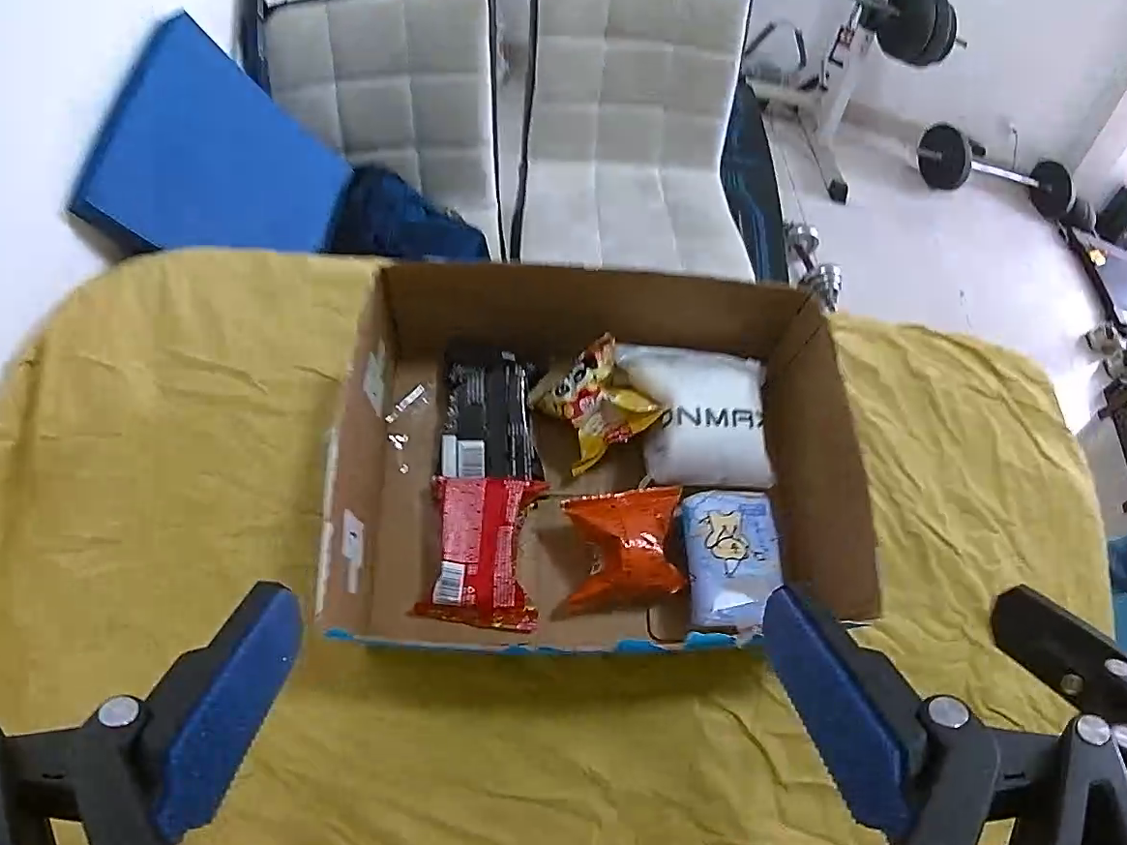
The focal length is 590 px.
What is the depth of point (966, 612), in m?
0.402
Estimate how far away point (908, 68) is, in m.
1.704
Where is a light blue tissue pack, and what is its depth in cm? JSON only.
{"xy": [733, 547], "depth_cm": 38.8}
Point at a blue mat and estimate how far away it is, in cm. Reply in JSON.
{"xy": [196, 145], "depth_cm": 59.3}
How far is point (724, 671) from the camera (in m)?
0.387
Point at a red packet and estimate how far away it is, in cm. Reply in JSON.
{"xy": [477, 552], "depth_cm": 38.7}
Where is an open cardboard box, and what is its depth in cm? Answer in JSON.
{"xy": [835, 455], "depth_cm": 38.5}
